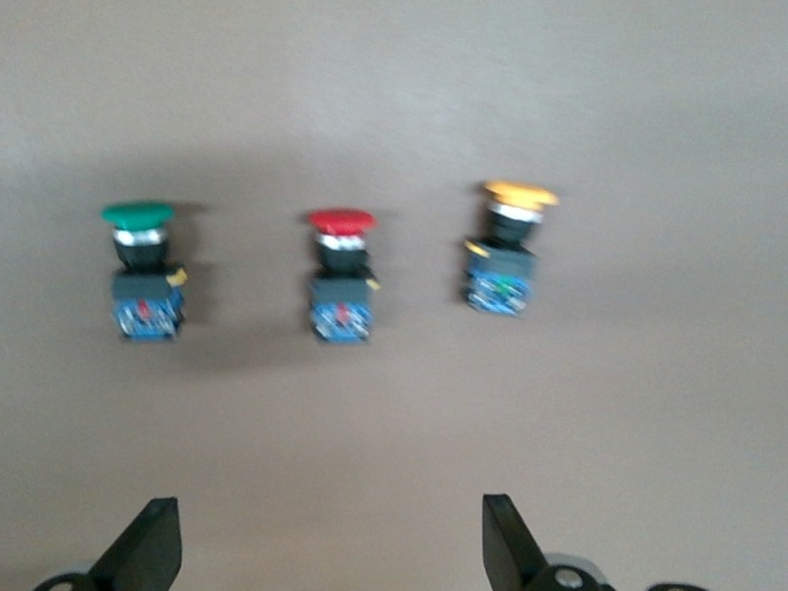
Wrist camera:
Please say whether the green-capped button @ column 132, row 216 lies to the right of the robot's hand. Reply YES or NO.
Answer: NO
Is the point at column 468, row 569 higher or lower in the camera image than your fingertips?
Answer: lower
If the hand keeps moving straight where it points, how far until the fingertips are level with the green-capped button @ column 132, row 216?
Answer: 13.0 cm
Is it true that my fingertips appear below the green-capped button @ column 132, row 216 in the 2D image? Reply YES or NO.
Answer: YES
